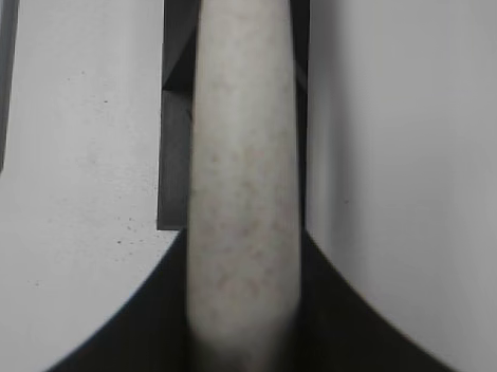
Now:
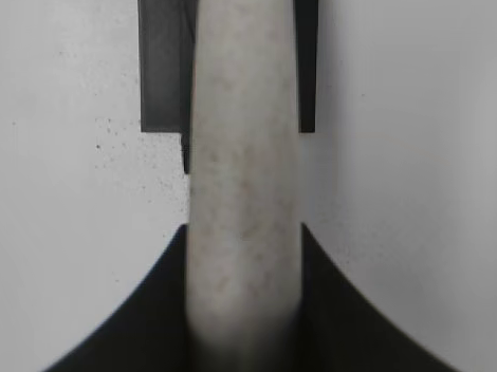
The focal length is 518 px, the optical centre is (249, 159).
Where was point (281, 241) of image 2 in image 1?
moved
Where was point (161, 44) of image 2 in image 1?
[177, 156]
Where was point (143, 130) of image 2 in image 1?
[159, 228]
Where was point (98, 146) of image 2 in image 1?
[119, 241]
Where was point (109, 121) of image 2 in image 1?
[130, 219]
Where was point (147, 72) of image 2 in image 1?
[164, 179]
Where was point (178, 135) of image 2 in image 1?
hidden
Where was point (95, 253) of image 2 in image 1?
hidden
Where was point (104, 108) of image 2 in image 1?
[126, 209]
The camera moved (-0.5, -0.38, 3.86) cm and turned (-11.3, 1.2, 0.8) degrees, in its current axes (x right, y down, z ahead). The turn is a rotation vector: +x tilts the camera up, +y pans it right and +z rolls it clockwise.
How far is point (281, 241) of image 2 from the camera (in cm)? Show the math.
Match in image 1: it moved, so can't triangulate
Depth ≈ 8.8 cm
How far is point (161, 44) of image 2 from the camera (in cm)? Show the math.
Match in image 1: (177, 156)
Lens distortion: small
With the camera's turn undone = (177, 156) rotated by (11.3, -1.2, -0.8) degrees = (163, 53)
Parallax in y = 53 - 44 = 9 px, too small to triangulate
Depth ≈ 22.6 cm
